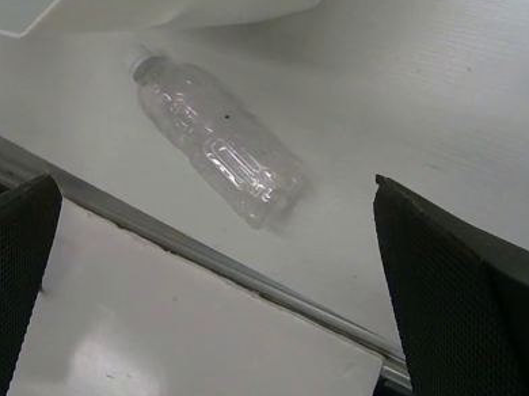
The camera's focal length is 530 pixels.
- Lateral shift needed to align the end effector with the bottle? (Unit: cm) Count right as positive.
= +0.3
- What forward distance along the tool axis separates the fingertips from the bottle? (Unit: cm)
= 19.3
